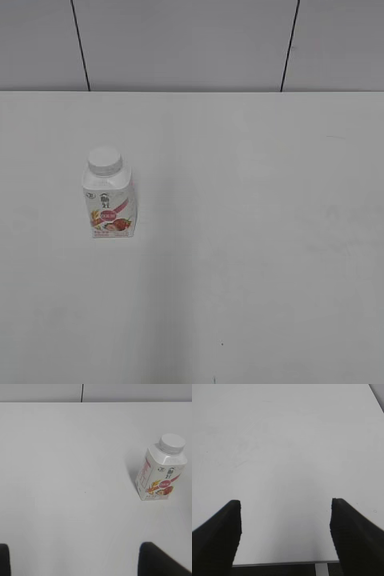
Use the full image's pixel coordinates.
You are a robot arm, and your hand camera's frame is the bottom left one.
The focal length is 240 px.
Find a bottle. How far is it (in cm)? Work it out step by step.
Location: (159, 475)
Opposite edges: (149, 500), (175, 434)
Size in the image = sqrt((175 - 149)^2 + (500 - 434)^2) = 71 px
Real size: about 12.5 cm
Depth = focal length * real size / size in the image = 240 * 12.5 / 71 = 42.3 cm
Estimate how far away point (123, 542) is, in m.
0.39
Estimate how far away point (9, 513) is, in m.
0.43
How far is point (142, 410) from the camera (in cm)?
67.6
